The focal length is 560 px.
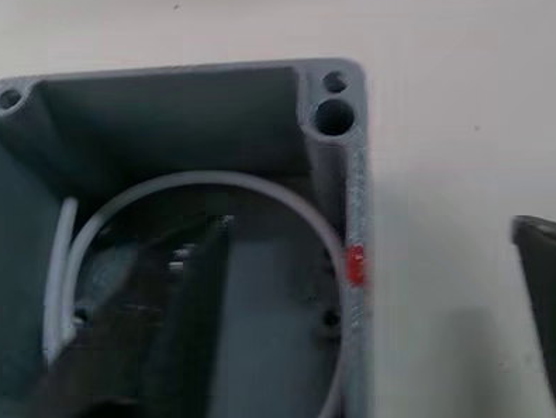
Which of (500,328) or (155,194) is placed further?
(155,194)

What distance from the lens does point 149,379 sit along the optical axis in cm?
5.6

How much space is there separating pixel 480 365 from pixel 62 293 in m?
0.09

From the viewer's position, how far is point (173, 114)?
0.11 meters

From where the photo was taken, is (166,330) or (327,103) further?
(327,103)

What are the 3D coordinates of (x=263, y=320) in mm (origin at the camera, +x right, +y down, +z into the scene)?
(-3, 23, 119)

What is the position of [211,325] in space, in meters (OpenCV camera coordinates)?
(-0.009, 0.017, 0.081)

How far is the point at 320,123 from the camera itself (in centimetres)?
9.6

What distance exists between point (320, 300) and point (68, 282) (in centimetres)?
5.3

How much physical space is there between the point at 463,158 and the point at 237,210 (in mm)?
54

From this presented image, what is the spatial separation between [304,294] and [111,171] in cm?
5.2

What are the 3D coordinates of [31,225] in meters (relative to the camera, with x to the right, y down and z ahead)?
(-0.050, 0.003, 0.117)

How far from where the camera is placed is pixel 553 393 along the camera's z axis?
0.08 m

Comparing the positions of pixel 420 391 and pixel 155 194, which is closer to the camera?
pixel 420 391

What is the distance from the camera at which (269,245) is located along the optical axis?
12.5cm

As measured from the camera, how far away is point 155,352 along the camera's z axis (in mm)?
58

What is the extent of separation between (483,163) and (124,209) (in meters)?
0.08

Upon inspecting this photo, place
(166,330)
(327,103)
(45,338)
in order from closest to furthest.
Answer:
(166,330)
(327,103)
(45,338)

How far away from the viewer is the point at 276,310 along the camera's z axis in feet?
0.39

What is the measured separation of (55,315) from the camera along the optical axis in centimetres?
11.7

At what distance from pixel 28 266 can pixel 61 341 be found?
1.6 cm

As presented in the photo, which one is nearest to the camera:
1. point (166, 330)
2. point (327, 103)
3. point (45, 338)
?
point (166, 330)

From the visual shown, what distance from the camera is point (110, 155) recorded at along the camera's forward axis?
4.96 inches
